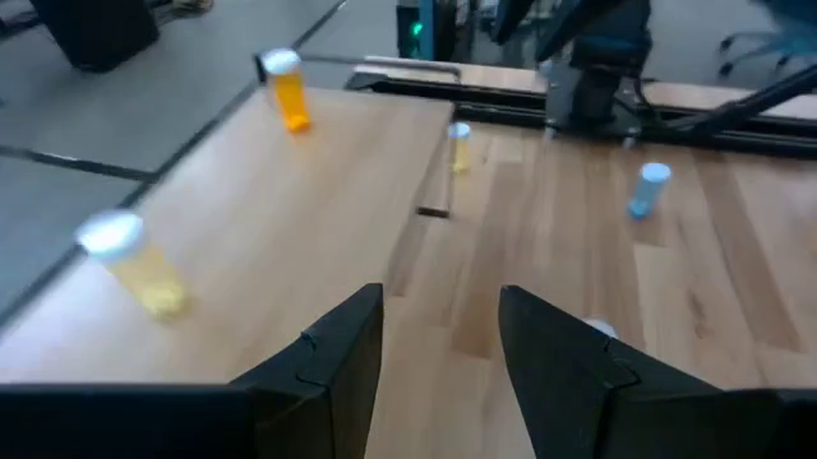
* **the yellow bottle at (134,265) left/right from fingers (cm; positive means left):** 14.8
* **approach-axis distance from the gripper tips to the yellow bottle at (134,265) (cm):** 8.9
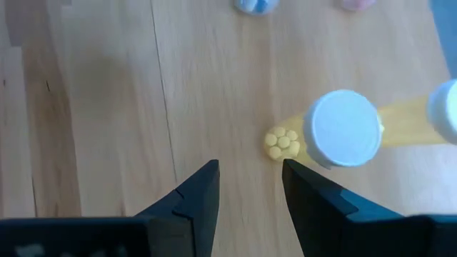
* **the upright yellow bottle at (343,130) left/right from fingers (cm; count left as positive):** -2.6
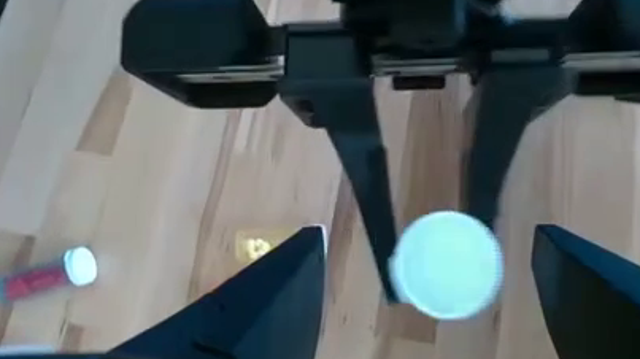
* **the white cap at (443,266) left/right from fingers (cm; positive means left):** -0.4
